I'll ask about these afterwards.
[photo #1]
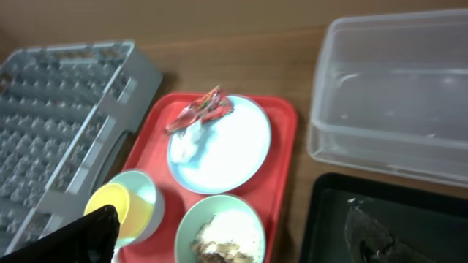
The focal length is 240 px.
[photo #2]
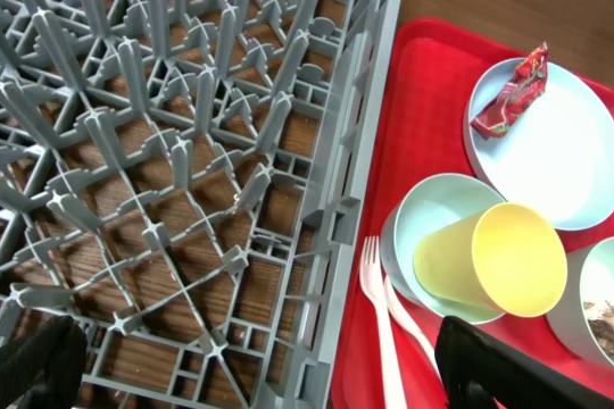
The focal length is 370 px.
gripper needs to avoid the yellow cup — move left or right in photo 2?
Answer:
left
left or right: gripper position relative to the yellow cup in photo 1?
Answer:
right
